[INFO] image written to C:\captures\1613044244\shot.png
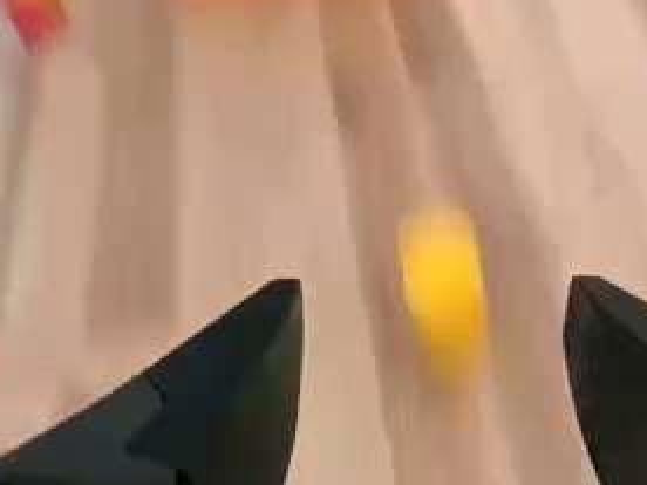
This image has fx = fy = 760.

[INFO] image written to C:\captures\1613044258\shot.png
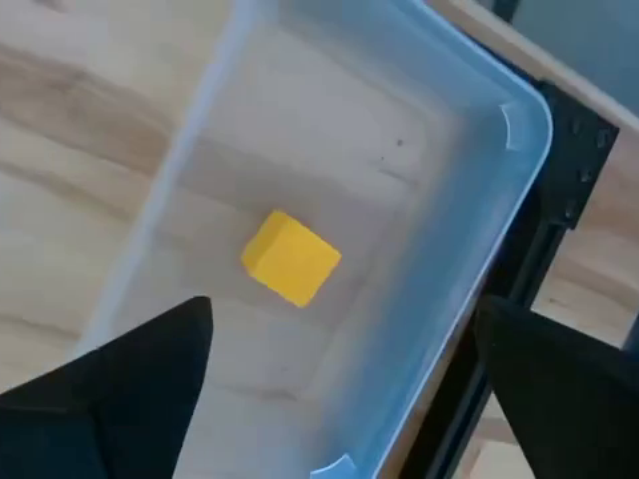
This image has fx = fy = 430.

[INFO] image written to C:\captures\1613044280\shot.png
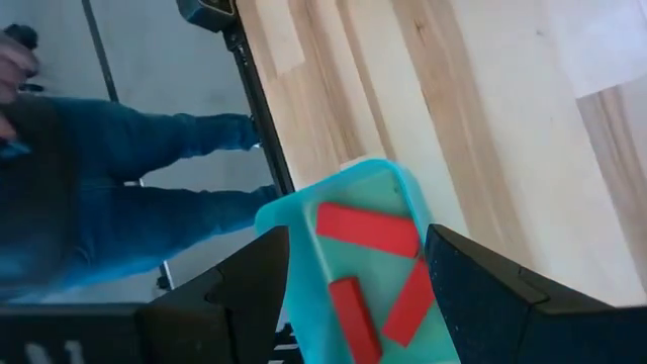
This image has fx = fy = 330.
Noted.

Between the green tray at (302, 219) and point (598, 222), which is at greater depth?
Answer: the green tray at (302, 219)
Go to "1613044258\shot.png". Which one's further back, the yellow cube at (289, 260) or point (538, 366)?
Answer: the yellow cube at (289, 260)
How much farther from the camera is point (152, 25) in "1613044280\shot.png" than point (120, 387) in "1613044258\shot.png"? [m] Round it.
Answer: 1.60 meters
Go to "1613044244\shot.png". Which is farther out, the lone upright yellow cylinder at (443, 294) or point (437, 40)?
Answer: point (437, 40)
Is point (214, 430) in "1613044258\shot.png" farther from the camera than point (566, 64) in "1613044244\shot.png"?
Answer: no
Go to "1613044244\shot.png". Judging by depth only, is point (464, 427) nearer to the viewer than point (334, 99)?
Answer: yes
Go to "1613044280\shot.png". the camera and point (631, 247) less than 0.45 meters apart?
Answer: yes
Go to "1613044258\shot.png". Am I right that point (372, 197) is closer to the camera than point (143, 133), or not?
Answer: no
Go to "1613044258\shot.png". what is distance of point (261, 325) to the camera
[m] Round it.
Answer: ~0.22 meters
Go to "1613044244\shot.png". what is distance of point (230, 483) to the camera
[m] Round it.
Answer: ~0.07 meters
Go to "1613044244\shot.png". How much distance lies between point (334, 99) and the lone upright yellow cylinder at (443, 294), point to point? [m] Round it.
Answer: ~0.17 meters
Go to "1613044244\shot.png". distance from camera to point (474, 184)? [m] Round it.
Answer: ~0.36 meters
